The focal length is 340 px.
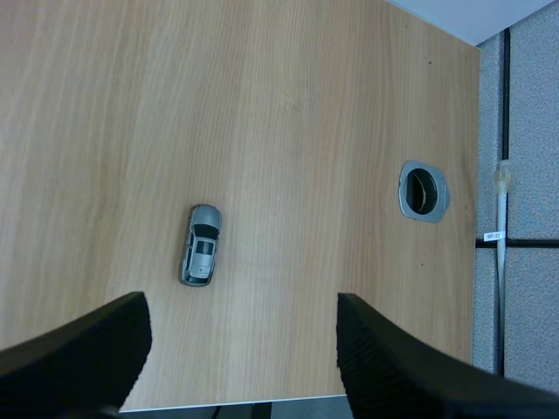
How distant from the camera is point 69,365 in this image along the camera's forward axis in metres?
0.07

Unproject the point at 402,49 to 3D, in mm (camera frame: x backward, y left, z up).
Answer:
(-413, -148, 202)

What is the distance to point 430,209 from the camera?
41.3 cm

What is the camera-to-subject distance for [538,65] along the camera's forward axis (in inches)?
15.84

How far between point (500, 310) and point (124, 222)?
42.9 cm

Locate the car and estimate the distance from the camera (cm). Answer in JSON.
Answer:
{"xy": [202, 244], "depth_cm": 27.3}

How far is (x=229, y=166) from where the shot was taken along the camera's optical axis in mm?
310

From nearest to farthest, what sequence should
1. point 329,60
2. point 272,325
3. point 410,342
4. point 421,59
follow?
point 410,342 < point 272,325 < point 329,60 < point 421,59

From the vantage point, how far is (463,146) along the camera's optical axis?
1.467ft

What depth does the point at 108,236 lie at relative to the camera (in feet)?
0.87

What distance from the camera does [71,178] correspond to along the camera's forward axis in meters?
0.26

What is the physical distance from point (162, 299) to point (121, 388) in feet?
0.62

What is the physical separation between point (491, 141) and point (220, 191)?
1.208 ft

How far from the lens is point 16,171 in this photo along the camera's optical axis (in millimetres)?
242

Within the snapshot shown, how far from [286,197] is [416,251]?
178 millimetres

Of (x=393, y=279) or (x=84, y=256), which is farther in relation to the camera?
(x=393, y=279)

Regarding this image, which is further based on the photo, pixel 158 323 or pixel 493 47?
pixel 493 47

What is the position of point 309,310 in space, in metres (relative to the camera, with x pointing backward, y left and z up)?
(-0.334, -0.028, -0.096)
